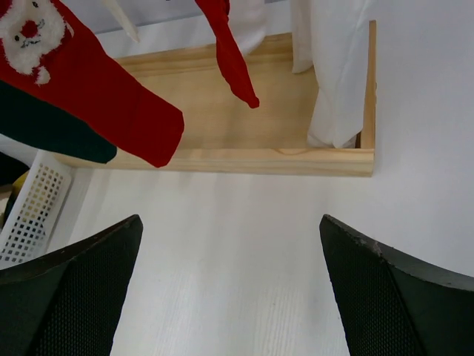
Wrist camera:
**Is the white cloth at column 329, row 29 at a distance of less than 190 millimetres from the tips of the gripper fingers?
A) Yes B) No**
A

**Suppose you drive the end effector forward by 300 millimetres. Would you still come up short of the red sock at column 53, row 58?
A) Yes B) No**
B

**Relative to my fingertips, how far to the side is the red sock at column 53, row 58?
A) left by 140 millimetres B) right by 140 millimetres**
A

